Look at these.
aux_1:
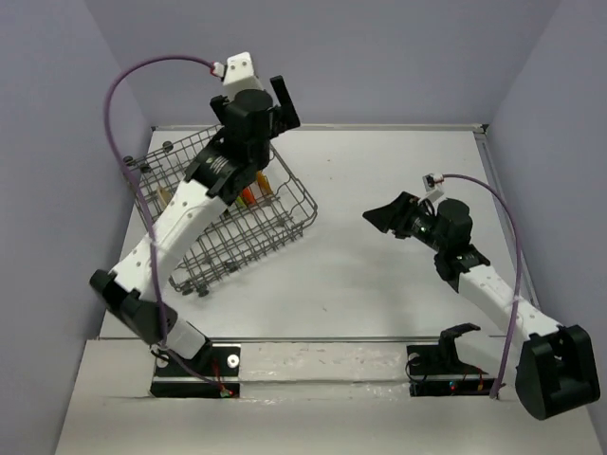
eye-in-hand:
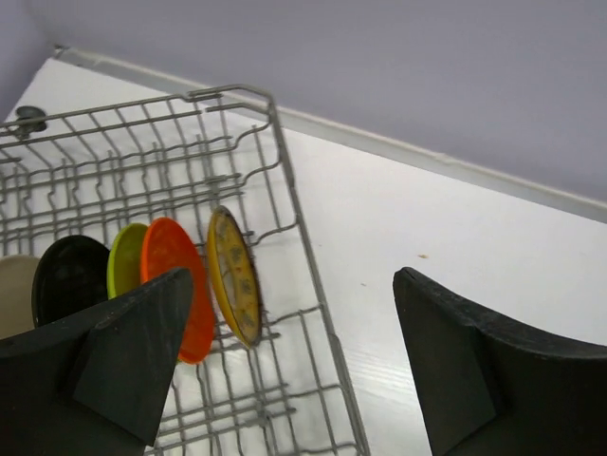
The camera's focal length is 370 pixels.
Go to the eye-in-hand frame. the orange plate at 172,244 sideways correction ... 12.9 centimetres left.
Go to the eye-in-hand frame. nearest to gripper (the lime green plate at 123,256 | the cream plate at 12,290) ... The lime green plate.
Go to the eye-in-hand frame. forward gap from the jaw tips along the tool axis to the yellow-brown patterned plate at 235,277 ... 12.4 centimetres.
